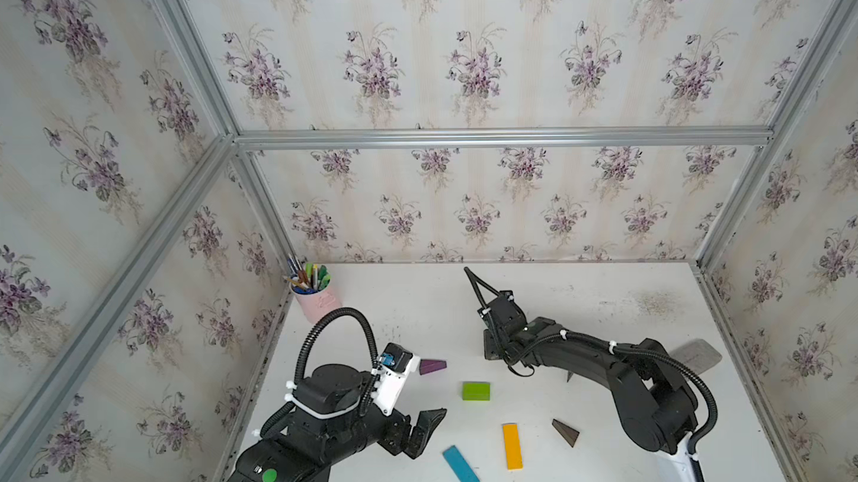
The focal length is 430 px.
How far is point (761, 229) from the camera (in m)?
1.045
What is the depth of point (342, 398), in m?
0.488
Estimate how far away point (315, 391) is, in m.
0.474
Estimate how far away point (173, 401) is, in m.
0.798
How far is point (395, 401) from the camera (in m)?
0.579
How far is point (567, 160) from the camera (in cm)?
104.7
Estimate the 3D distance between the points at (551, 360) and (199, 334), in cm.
71.8
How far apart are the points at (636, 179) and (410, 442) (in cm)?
84.6
